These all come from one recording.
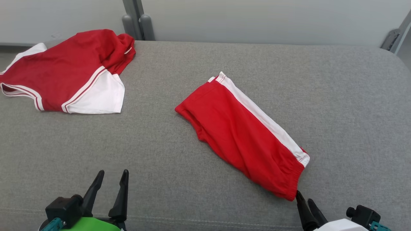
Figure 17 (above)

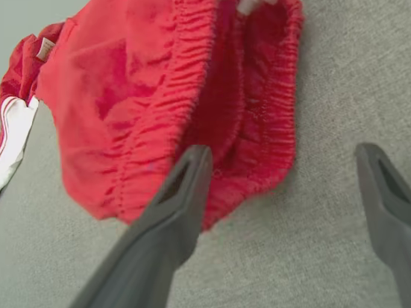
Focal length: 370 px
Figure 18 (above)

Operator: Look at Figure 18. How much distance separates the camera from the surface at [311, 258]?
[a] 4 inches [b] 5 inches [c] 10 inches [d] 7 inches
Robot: [b] 5 inches
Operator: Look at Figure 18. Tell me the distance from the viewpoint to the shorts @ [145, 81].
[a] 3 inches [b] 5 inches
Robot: [b] 5 inches
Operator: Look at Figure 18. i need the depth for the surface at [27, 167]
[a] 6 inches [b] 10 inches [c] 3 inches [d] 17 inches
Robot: [d] 17 inches
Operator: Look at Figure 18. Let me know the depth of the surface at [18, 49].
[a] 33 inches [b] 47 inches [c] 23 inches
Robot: [c] 23 inches
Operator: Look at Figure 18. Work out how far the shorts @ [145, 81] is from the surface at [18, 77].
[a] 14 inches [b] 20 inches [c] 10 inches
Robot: [b] 20 inches
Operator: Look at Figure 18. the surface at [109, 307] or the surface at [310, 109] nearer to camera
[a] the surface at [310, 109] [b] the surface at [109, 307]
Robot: [b] the surface at [109, 307]
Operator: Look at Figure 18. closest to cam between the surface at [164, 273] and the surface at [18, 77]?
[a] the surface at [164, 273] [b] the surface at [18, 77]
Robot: [a] the surface at [164, 273]
